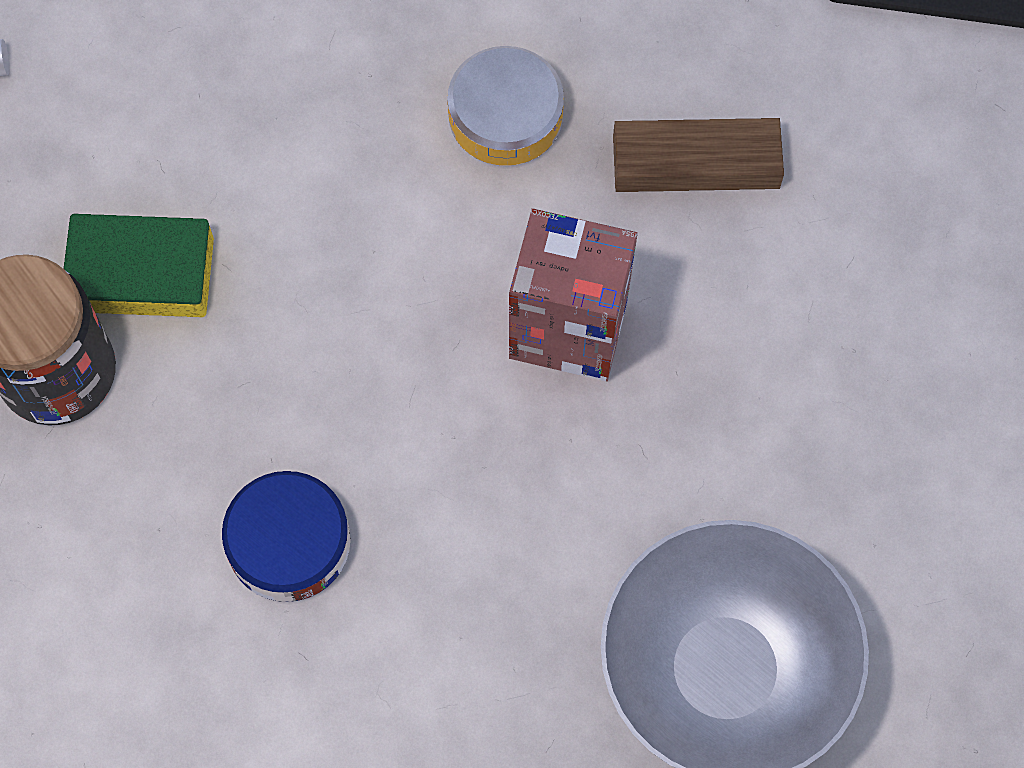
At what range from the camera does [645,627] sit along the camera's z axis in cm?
137.0

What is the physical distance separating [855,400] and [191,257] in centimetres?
48.1

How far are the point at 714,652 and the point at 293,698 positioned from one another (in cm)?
28.6

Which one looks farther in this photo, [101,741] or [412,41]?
[412,41]

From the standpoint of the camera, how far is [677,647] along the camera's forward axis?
137.7 centimetres

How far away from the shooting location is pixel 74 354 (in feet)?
4.41

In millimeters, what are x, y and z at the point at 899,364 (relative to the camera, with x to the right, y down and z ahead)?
(276, -14, 1451)

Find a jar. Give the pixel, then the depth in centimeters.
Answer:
(50, 343), 132.5 centimeters

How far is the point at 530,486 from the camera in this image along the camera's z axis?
1419mm

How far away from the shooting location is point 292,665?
54.19 inches

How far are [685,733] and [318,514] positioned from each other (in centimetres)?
28.6

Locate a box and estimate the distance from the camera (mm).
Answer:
(570, 294), 1332 mm

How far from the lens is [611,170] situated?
1.50 m

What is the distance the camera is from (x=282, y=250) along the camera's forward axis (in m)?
1.48

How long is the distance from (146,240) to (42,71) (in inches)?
7.11

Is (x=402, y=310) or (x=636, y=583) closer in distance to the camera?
(x=636, y=583)

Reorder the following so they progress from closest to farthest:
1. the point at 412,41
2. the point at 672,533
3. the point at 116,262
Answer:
the point at 672,533, the point at 116,262, the point at 412,41

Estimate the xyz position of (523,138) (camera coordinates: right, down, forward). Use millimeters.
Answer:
(8, -177, 1471)

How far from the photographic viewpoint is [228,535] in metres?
1.37
